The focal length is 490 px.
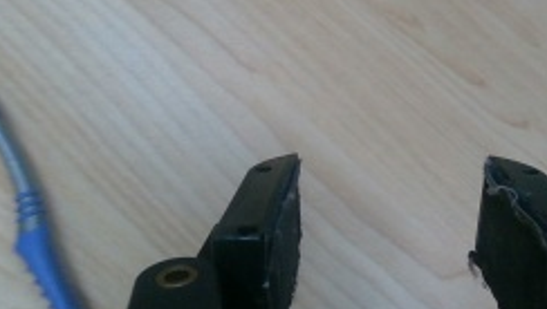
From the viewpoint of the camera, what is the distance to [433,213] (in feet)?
0.716

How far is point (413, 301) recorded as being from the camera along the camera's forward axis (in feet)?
0.654

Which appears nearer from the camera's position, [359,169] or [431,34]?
[359,169]

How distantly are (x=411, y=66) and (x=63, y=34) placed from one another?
160 mm

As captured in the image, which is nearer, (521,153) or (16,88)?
(16,88)

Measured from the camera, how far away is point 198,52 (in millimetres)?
222

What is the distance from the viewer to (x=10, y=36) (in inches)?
8.09

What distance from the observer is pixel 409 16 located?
0.263 m

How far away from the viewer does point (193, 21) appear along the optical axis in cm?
22.8

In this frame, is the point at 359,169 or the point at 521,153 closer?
the point at 359,169

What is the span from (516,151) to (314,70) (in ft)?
0.383

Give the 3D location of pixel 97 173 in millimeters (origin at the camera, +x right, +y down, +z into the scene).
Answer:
(-64, 7, 191)

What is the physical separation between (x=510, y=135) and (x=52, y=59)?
0.219 metres

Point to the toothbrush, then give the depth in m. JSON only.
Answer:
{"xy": [36, 242], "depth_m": 0.168}

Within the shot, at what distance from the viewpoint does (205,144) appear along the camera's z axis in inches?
8.09

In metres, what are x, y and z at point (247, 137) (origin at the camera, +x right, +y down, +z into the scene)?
(-0.010, -0.007, 0.211)

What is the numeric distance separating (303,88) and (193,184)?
69mm

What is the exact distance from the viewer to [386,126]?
23.1cm
